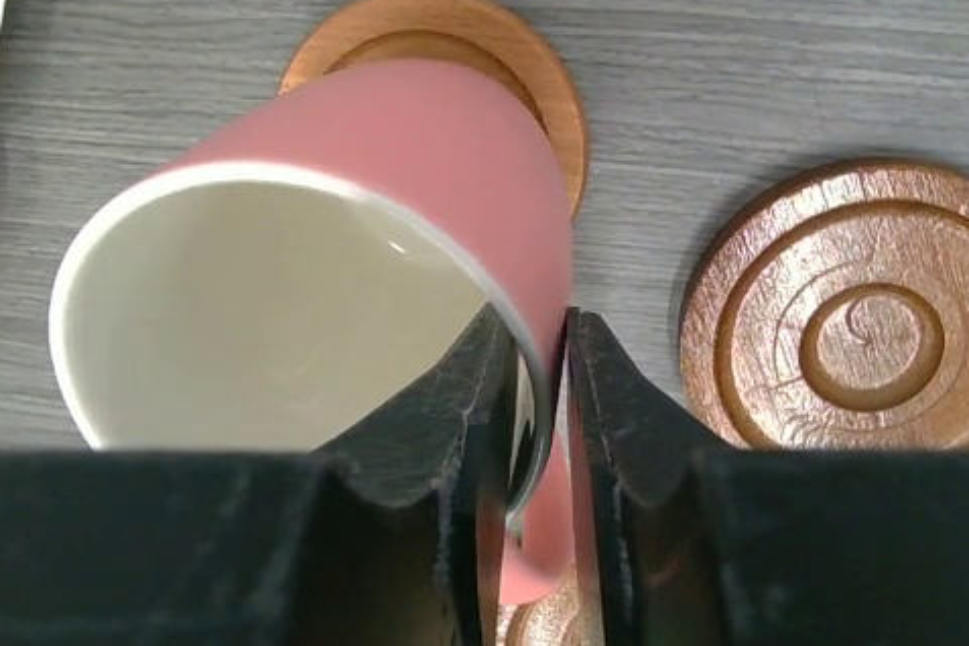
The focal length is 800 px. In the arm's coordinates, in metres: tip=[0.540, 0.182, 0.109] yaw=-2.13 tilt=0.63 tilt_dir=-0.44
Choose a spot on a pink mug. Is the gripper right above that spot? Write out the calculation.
Pink mug: at (321, 244)
Going straight down, the gripper lands at: (538, 324)
Error right in the picture ≈ -0.054 m
Error up in the picture ≈ 0.004 m
Picture right, in the arm's axes = (cos(yaw), sin(yaw)) = (cos(-2.13), sin(-2.13)) = (-0.531, -0.848)
Picture up, in the arm's axes = (-sin(yaw), cos(yaw)) = (0.848, -0.531)
Move = error right × picture right + error up × picture up = -0.054 × (-0.531, -0.848) + 0.004 × (0.848, -0.531) = (0.032, 0.044) m
New position = tip + move = (0.540, 0.182) + (0.032, 0.044) = (0.572, 0.226) m
Distance to move = √(0.032² + 0.044²) = 0.054 m
Lined up (within 0.02 m)? 0.054 ≥ 0.02, so no
